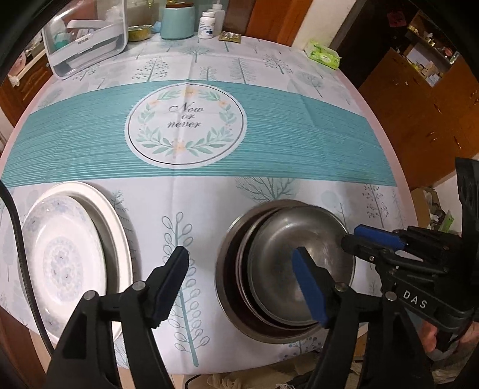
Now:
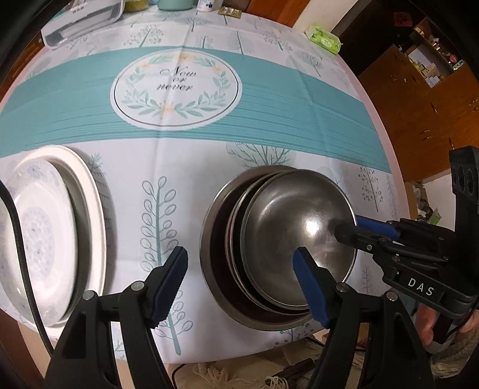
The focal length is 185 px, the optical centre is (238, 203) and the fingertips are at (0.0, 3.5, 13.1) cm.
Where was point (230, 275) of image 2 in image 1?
[240, 298]
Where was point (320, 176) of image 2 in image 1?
[320, 209]
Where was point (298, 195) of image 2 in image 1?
[300, 226]
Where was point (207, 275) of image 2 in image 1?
[221, 298]
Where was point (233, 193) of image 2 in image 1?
[243, 226]
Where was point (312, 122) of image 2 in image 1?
[316, 148]
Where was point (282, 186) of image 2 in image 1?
[286, 218]
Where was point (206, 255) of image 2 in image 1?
[220, 281]
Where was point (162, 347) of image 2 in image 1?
[181, 360]
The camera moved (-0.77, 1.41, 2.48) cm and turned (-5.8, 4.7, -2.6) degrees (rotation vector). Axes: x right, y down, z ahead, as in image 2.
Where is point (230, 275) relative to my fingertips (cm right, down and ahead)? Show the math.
Same point in image 1: (240, 298)
Lens distortion: small
With the camera's turn undone = (240, 298) rotated by (5.8, -4.7, 2.6) degrees = (221, 275)
Shift in x = 221 − 230 = -9 px, too small to triangulate
Depth by eye ≈ 12.7 cm
Right of the camera ≈ -0.6 cm
Down from the camera ≈ 5.3 cm
Offset = (right, down, depth) − fingertips = (-0.6, 5.3, 12.7) − (0.0, 3.5, 13.1) = (-0.6, 1.8, -0.4) cm
Between the fingers? maybe
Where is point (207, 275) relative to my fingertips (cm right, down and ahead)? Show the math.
Same point in image 1: (221, 298)
Lens distortion: too large to triangulate
Depth by eye ≈ 12.6 cm
Right of the camera ≈ -2.3 cm
Down from the camera ≈ 5.3 cm
Offset = (right, down, depth) − fingertips = (-2.3, 5.3, 12.6) − (0.0, 3.5, 13.1) = (-2.3, 1.8, -0.5) cm
Between the fingers? maybe
